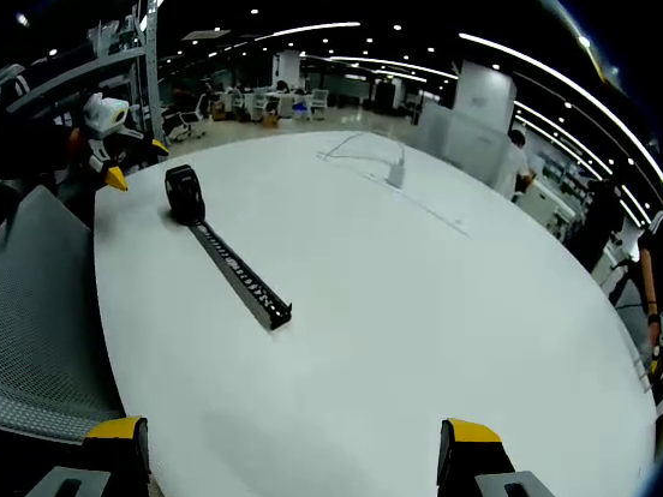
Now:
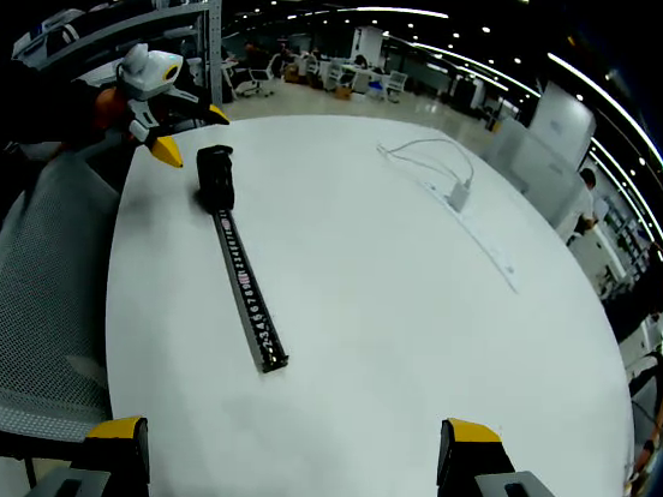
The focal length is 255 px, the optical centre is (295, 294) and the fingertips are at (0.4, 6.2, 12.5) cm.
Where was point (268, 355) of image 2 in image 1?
[272, 312]
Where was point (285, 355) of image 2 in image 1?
[287, 306]
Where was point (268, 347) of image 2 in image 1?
[270, 306]
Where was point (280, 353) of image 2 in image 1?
[282, 307]
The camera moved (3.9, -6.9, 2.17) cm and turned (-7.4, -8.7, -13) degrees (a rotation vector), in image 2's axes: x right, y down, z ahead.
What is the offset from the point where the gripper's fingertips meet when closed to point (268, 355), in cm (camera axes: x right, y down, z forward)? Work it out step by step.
Match in image 1: (272, 312)
Lens distortion: small
Without the rotation = (272, 312) rotated by (7.4, 8.7, 13) degrees = (311, 278)
Shift in y = 278 - 355 = -77 px
Pixels from centre = 278 - 294 = -16 px
Depth = (focal length * move down - pixels from centre * move ahead) / shift = (255 * (-6.9) - (-16) * 2.17) / (-77) = (-1759.5 - (-34.72)) / (-77) = -1724.78 / (-77) = 22.4 cm
Right of the camera ~ -2.5 cm
Down from the camera ~ 5.5 cm
Offset = (right, down, depth) - fingertips = (-2.5, 5.5, 22.4) - (0.4, 6.2, 12.5) = (-2.9, -0.7, 9.9) cm
Between the fingers? no
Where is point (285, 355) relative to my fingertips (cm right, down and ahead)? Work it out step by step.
Match in image 1: (287, 306)
Lens distortion: small
Without the rotation = (287, 306) rotated by (7.4, 8.7, 13) degrees = (327, 275)
Shift in y = 275 - 355 = -80 px
Pixels from centre = 275 - 294 = -19 px
Depth = (focal length * move down - pixels from centre * move ahead) / shift = (255 * (-6.9) - (-19) * 2.17) / (-80) = (-1759.5 - (-41.23)) / (-80) = -1718.27 / (-80) = 21.5 cm
Right of the camera = (x - centre x) * depth / focal length = (285 - 295) * 21.5 / 255 = -0.8 cm
Down from the camera = (y - centre y) * depth / focal length = (355 - 294) * 21.5 / 255 = 5.1 cm
Offset = (right, down, depth) - fingertips = (-0.8, 5.1, 21.5) - (0.4, 6.2, 12.5) = (-1.2, -1.1, 9.0) cm
Between the fingers? no
